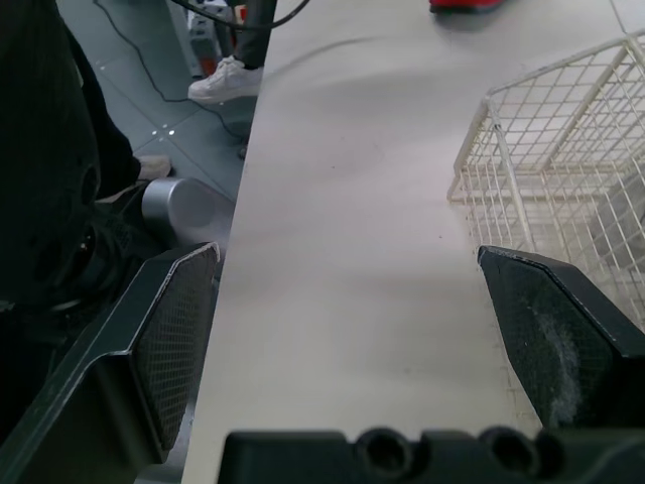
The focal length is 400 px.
**Question:** Estimate how far from the lens the point at (x=333, y=14) is. Use inches. Roughly is fine. Leave out the unit.
**Answer:** 17

**Question:** How far would I have to move to get from the point at (x=194, y=278) to the point at (x=333, y=14) in a straight line, in inches? Roughly is fine. Leave out the unit.
**Answer:** 17

**Question:** How far does the camera sit from the point at (x=194, y=278), in inches? Roughly is fine. Leave out the unit.
**Answer:** 3

